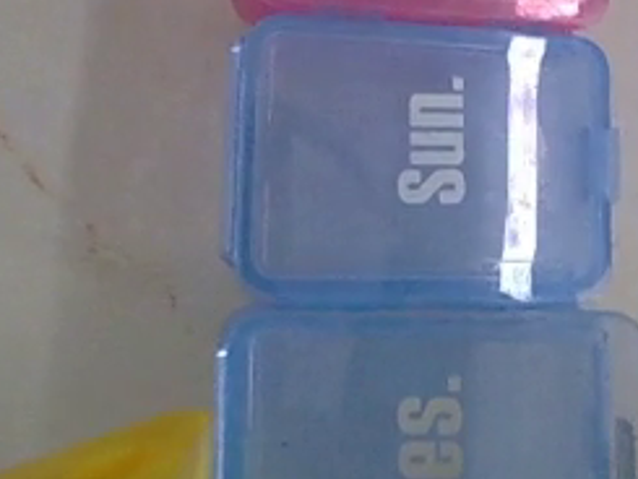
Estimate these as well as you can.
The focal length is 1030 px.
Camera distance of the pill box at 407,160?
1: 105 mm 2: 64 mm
1
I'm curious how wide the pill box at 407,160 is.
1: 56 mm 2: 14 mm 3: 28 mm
3
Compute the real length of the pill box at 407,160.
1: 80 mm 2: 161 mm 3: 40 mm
3
